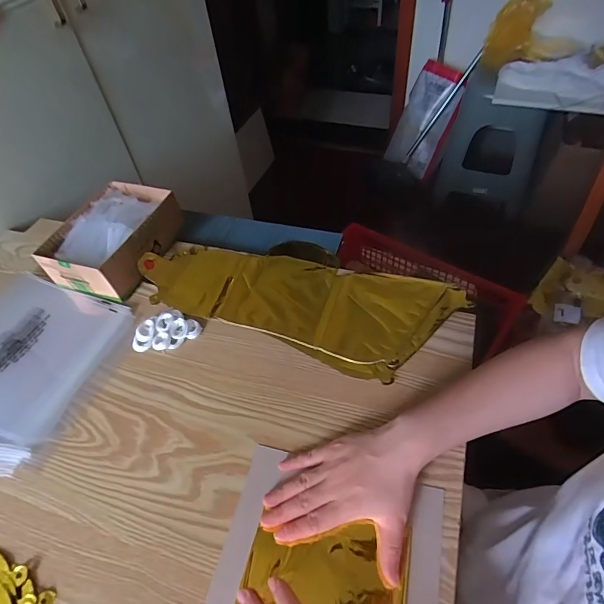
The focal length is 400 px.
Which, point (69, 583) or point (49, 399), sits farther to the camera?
point (49, 399)

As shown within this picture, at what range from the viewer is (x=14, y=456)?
1.473 feet

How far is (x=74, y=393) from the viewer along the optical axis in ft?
1.634

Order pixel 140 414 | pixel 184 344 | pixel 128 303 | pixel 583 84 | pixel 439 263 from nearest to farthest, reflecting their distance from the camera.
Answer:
pixel 140 414, pixel 184 344, pixel 128 303, pixel 439 263, pixel 583 84

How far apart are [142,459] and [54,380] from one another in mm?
176

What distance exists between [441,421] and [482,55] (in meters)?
2.088

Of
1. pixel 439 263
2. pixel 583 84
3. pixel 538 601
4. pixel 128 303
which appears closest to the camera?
pixel 538 601

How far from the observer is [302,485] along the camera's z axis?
39.1 cm

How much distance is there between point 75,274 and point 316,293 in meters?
0.339

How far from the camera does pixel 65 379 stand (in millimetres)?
512

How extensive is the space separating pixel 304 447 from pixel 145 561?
0.181 metres

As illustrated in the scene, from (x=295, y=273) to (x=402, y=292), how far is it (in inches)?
6.18

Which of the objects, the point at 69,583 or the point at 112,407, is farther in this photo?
the point at 112,407

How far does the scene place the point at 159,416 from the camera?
0.469 metres

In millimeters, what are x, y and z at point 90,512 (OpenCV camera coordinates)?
(-215, 214, 407)

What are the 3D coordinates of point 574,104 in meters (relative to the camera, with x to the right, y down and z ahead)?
(1.099, -0.797, 1.616)

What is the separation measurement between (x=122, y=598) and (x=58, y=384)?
26.4cm

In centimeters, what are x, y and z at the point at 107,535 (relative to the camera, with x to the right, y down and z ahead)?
(-19.1, 22.9, 39.2)

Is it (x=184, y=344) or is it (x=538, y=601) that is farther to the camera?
(x=184, y=344)

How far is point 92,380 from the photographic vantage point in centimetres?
50.7

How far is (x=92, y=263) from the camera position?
550 mm

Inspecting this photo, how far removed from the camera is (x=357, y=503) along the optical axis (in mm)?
366

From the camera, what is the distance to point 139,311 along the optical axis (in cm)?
57.6
